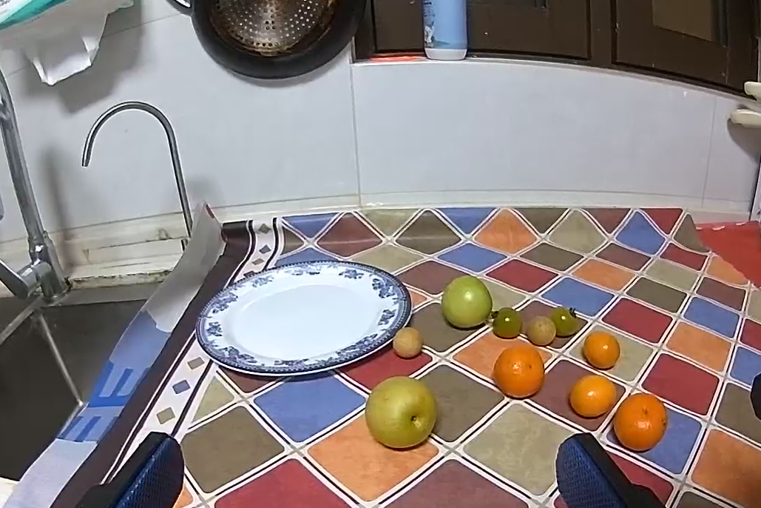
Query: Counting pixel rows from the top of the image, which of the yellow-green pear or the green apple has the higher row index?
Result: the yellow-green pear
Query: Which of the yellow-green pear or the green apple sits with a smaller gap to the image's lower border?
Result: the yellow-green pear
